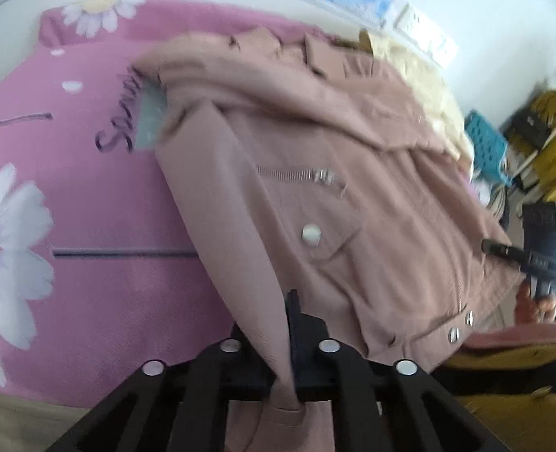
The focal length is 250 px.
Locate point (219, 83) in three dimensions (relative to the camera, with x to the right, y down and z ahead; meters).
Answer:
(-0.051, -0.125, 0.191)

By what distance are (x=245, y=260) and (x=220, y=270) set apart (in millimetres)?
11

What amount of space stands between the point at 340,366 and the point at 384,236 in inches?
5.34

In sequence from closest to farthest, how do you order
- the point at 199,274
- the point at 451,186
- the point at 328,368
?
the point at 328,368
the point at 199,274
the point at 451,186

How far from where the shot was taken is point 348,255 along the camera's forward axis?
0.16m

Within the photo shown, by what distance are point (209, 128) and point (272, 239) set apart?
0.265 feet

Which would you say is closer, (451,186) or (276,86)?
(276,86)

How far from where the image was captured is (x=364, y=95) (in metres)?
0.31

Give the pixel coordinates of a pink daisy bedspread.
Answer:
[94, 277]

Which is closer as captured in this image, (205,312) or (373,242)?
(205,312)

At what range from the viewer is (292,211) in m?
0.16

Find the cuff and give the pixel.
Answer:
(285, 440)

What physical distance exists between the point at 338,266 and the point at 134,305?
12.0 cm

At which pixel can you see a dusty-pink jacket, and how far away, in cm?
(359, 176), 20.9 cm

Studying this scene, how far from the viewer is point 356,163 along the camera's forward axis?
21.6cm

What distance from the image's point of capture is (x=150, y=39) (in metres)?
0.33

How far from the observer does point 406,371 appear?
0.193 feet

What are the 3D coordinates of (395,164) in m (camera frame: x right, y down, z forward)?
(0.130, -0.069, 0.251)

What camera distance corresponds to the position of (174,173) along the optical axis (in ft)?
0.43

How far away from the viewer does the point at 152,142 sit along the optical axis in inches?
6.86

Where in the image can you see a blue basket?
(485, 143)
